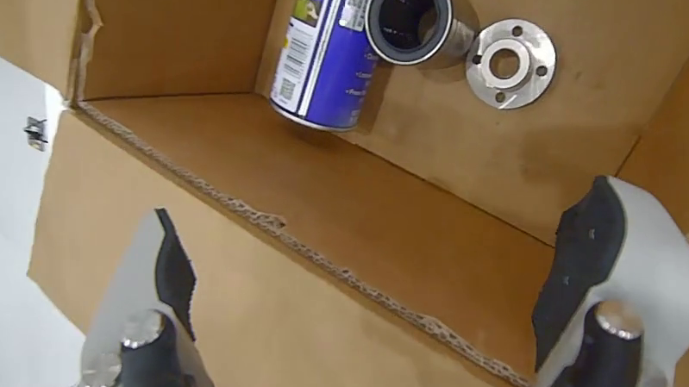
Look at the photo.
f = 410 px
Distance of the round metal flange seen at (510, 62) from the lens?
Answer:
The range from the camera to the round metal flange seen at (510, 62) is 10.7 inches.
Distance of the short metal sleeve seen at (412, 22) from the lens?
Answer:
The range from the camera to the short metal sleeve seen at (412, 22) is 10.1 inches.
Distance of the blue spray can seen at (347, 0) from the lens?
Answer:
The range from the camera to the blue spray can seen at (347, 0) is 9.7 inches.
